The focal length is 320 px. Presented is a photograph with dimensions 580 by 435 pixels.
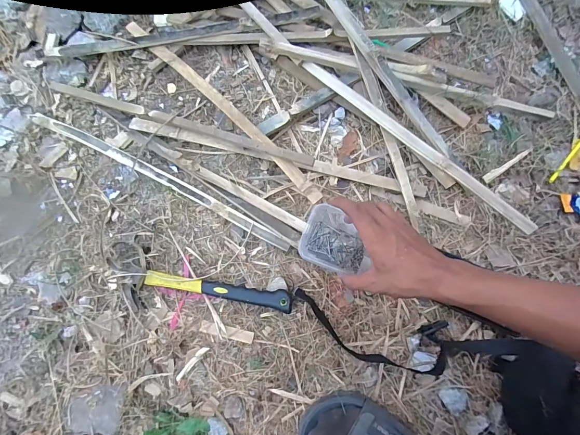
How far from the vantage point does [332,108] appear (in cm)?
56.9

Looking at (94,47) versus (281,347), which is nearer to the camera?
(281,347)

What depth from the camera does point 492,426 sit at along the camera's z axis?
1.518ft

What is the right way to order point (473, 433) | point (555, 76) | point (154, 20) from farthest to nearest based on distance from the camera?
point (154, 20)
point (555, 76)
point (473, 433)

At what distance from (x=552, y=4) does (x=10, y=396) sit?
115.6cm

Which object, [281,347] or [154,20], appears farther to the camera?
[154,20]

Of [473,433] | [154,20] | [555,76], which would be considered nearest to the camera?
[473,433]

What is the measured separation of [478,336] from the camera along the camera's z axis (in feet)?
1.63

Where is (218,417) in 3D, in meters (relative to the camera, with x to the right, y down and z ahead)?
(-0.104, 0.290, 0.463)

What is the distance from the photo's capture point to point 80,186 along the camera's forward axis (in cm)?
55.9

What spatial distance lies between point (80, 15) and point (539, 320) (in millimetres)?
838

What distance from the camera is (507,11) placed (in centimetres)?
60.2

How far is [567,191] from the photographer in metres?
0.54

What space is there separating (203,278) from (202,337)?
8.9 centimetres

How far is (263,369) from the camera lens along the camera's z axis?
18.85 inches

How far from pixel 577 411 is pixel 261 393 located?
40.4 centimetres

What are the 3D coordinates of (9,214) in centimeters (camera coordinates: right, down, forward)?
(-48.5, -0.5, 55.1)

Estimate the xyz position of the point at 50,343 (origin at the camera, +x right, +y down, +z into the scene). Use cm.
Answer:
(-36.8, 19.3, 49.0)

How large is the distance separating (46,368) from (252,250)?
1.183ft

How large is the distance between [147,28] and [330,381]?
0.73 m

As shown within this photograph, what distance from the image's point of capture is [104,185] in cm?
56.1

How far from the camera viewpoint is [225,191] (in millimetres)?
526
